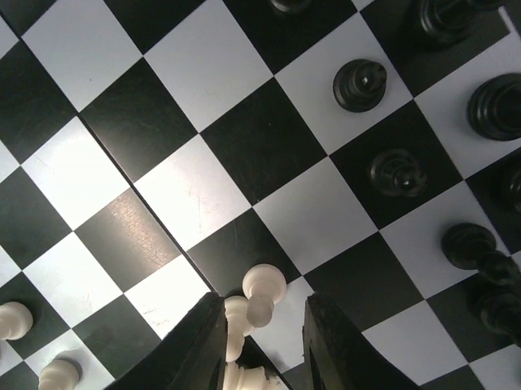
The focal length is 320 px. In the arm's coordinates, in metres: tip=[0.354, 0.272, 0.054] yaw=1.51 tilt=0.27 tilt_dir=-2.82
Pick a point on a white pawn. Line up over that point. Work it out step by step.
White pawn: at (263, 282)
Going straight down, the gripper lands at: (266, 298)
Error right in the image ≈ -0.002 m
Error up in the image ≈ 0.001 m
Image right, in the arm's axes = (cos(yaw), sin(yaw)) = (cos(1.51), sin(1.51)) = (0.061, 0.998)
Image up, in the arm's axes = (-sin(yaw), cos(yaw)) = (-0.998, 0.061)
Move = error right · image right + error up · image up = -0.002 · (0.061, 0.998) + 0.001 · (-0.998, 0.061) = (-0.001, -0.002) m
Goal = tip + move = (0.354, 0.272) + (-0.001, -0.002) = (0.353, 0.270) m
Distance to move = √((-0.001)² + (-0.002)²) = 0.002 m
Lined up before moving (within 0.02 m)? 0.002 < 0.02, so yes
